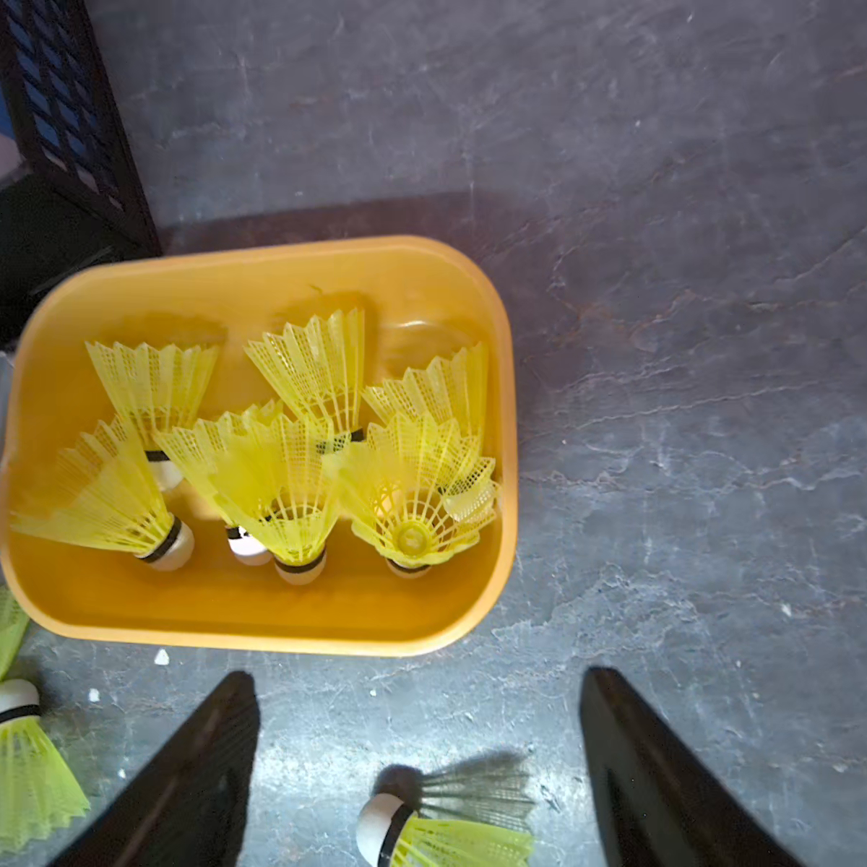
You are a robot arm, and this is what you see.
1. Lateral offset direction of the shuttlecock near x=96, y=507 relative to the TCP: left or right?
Left.
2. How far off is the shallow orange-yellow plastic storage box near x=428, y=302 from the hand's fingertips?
~18.9 centimeters.
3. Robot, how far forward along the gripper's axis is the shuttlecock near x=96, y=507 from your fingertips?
~11.8 centimeters.
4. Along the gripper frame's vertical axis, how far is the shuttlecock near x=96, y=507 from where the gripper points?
4.2 centimeters down.
